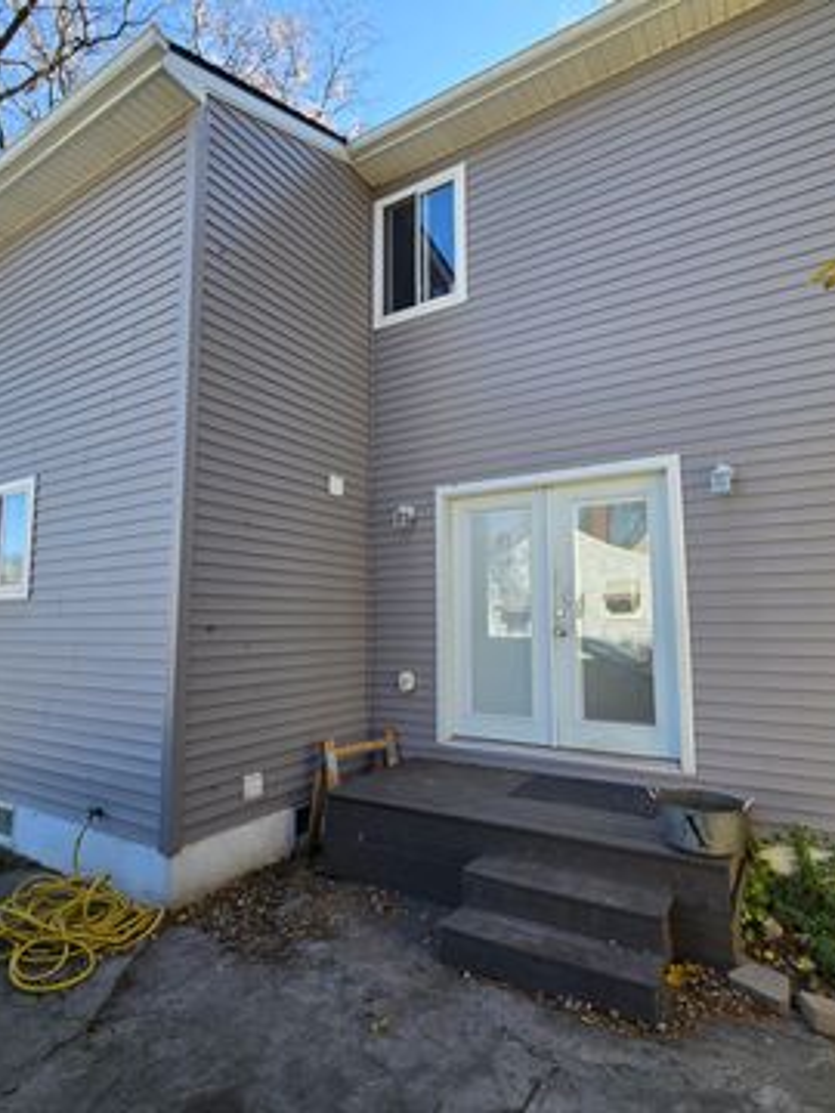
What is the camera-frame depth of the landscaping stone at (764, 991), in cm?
304.6
